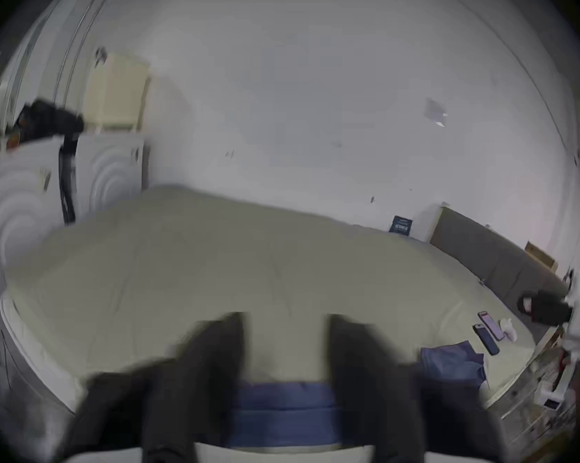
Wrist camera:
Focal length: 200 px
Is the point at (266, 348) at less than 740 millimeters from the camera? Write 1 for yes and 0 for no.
1
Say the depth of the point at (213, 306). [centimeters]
The depth is 39 centimeters.
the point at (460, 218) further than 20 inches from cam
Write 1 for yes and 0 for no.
1
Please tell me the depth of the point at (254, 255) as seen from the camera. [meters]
It's about 0.62 meters away.
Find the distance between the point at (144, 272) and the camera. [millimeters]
Maybe 410 millimeters.
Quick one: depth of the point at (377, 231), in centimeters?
The depth is 122 centimeters.
